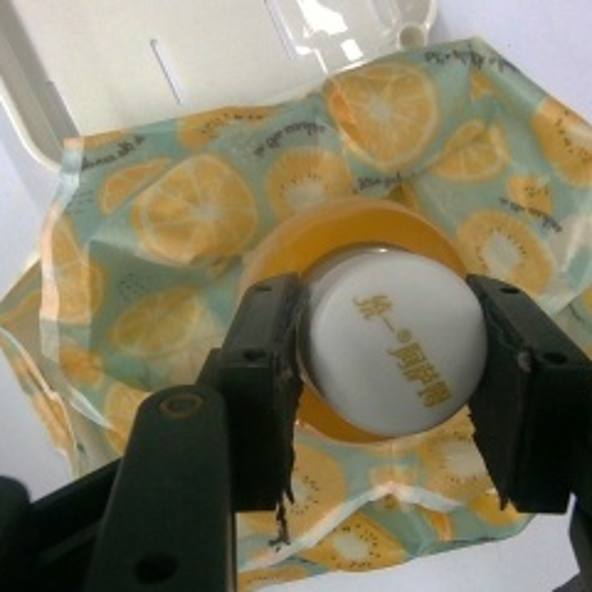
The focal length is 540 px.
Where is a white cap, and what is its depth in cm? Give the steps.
Pixel: (395, 339)
Edge pixels: (394, 252), (394, 435)
Size in pixels = 435 - 252 = 183 px
Real size ≈ 3.2 cm
Depth = focal length × real size / size in pixels = 540 × 3.2 / 183 = 9.4 cm
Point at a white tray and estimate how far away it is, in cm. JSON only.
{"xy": [99, 65], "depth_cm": 26.6}
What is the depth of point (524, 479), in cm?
8.1
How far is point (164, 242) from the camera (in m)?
0.193
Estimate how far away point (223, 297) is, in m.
0.276
